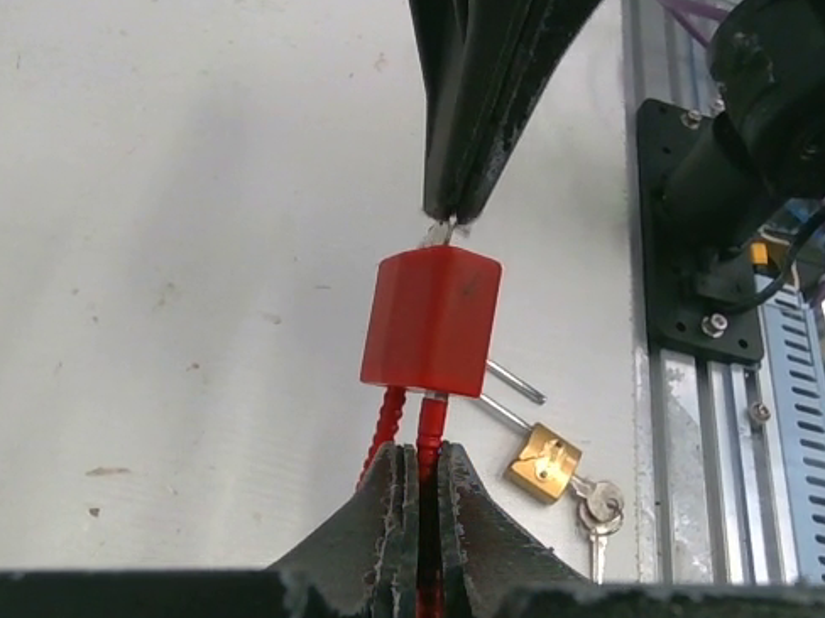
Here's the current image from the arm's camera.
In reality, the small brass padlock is one inch wide.
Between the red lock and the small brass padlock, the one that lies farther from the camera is the small brass padlock.
